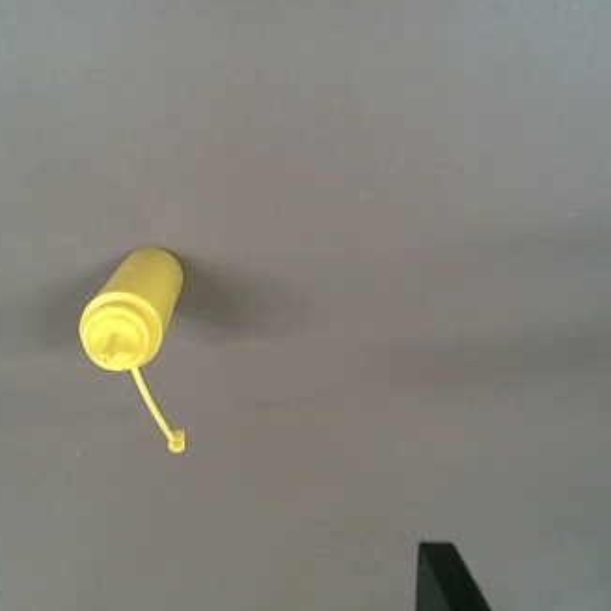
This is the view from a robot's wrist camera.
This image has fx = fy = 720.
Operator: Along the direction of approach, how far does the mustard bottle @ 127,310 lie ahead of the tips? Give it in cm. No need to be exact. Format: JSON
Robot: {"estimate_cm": 25}
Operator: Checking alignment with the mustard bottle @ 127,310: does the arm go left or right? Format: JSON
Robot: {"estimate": "left"}
